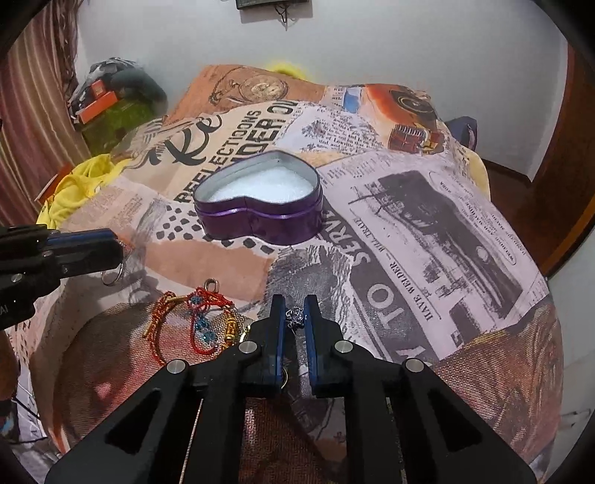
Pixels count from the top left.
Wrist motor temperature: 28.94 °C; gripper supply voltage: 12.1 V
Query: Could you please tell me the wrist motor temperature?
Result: 28.94 °C
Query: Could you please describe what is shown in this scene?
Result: A black gripper with blue-edged jaws is holding a small shiny item over a surface covered with newspaper-print fabric. A purple heart-shaped tin sits open on the fabric, and some colourful bracelet-like jewellery lies near the gripper. Behind are a pale wall, a striped curtain on the left and some brown wood on the right.
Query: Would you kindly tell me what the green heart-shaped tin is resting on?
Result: The heart-shaped tin is actually purple, and it is resting on fabric with a newspaper-style print.
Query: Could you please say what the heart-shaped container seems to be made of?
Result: It looks like metal.
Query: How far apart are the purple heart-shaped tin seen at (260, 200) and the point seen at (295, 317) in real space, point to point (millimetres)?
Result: About 77 mm.
